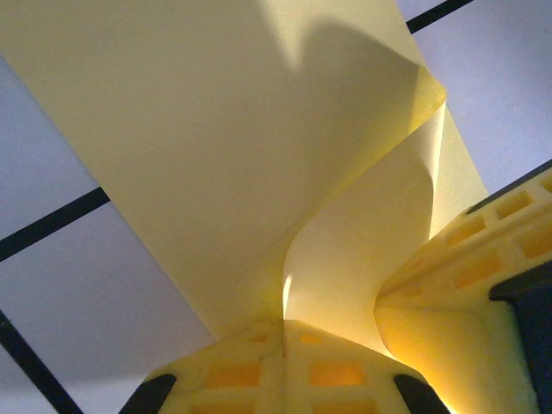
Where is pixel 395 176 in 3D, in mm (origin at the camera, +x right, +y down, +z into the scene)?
(36, -9, 105)

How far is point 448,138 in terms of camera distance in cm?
11.2

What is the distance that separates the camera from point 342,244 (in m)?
0.099

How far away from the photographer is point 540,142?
0.125m

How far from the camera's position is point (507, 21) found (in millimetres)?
118

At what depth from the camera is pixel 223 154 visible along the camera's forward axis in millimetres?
89

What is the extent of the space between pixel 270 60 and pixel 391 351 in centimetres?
8.4

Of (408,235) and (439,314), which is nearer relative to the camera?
(439,314)

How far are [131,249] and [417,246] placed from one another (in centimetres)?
8.2

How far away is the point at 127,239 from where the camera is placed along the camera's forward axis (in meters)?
0.082

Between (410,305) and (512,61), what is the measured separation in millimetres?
99

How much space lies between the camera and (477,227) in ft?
0.281

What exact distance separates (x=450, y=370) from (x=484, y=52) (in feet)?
0.334

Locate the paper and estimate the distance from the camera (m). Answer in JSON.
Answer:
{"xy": [215, 129], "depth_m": 0.088}

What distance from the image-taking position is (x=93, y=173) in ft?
0.261

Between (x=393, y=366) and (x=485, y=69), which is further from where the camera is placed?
(x=485, y=69)

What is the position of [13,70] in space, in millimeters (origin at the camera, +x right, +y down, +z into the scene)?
(-56, -29, 74)
